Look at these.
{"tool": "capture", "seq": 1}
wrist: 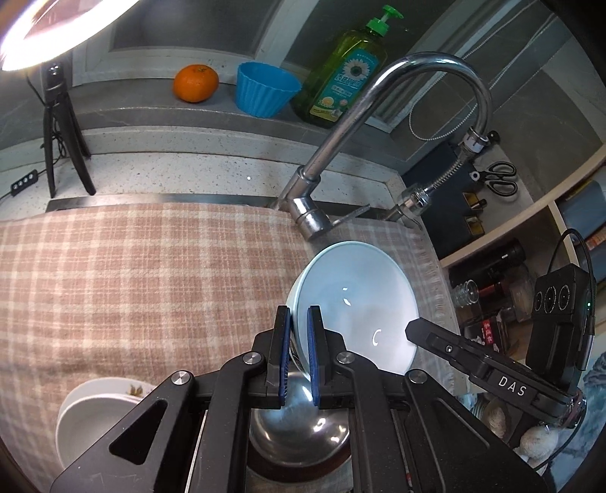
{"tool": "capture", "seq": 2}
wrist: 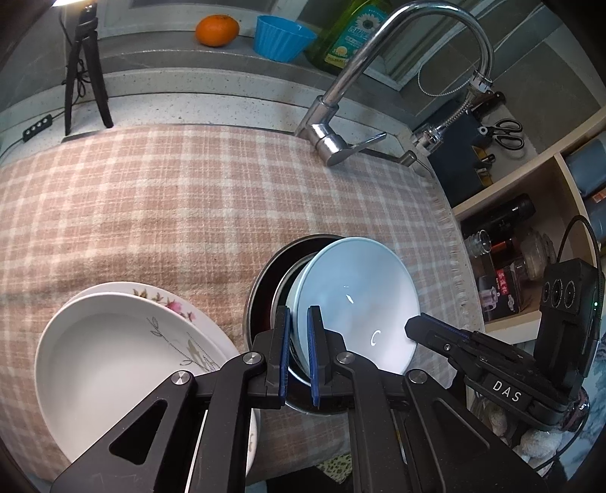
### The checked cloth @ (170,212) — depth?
About 208 mm.

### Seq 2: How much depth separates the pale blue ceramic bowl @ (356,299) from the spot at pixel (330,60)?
164 mm.

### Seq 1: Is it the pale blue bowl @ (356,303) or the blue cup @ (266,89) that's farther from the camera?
The blue cup.

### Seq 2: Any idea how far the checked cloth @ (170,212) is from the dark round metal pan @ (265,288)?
That's roughly 135 mm.

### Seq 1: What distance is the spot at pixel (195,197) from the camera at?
It's roughly 319 mm from the lens.

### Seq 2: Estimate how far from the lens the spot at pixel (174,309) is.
159 mm from the camera.

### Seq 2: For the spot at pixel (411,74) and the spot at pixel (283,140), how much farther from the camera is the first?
The spot at pixel (411,74) is farther by 146 mm.

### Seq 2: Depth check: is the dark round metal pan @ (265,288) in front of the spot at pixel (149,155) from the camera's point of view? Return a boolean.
true

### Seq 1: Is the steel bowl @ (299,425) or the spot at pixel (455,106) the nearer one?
Closer: the steel bowl @ (299,425)

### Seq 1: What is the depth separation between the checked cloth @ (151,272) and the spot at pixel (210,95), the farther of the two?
The gap is 71 mm.

